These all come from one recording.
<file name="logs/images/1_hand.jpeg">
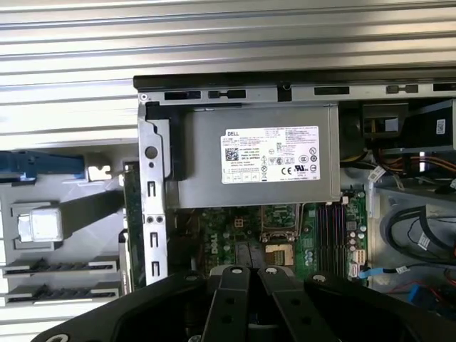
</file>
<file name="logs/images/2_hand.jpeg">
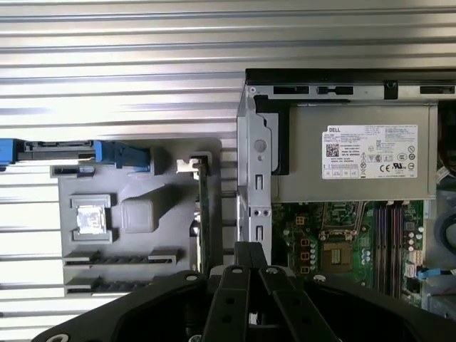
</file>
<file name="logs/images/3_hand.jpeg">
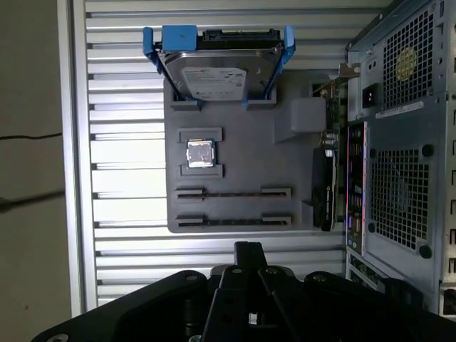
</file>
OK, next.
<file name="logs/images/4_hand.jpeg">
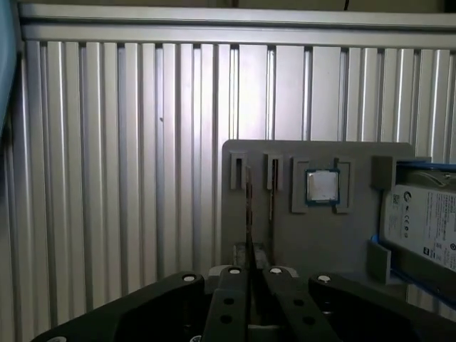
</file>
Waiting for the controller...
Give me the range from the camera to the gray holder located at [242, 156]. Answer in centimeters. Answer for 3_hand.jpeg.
roughly 36.5 centimetres
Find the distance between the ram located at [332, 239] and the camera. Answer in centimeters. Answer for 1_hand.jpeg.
roughly 36.6 centimetres
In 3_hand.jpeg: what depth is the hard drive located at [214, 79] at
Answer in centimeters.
roughly 27.1 centimetres
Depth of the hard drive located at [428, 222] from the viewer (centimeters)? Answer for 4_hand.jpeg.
roughly 23.3 centimetres
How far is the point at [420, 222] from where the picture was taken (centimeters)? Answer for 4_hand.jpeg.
roughly 24.1 centimetres
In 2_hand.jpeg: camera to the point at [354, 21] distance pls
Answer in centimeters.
roughly 37.0 centimetres
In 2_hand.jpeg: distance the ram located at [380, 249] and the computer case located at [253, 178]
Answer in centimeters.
roughly 26.2 centimetres
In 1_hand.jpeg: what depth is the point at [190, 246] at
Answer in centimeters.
roughly 24.1 centimetres
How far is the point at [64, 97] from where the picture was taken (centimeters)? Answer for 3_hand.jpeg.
roughly 36.5 centimetres
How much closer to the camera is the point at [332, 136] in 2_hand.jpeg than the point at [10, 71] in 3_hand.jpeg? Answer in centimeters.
94.0 centimetres
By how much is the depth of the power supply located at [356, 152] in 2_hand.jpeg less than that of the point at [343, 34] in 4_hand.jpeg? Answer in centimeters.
7.1 centimetres
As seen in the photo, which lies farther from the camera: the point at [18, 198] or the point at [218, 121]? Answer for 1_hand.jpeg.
the point at [18, 198]
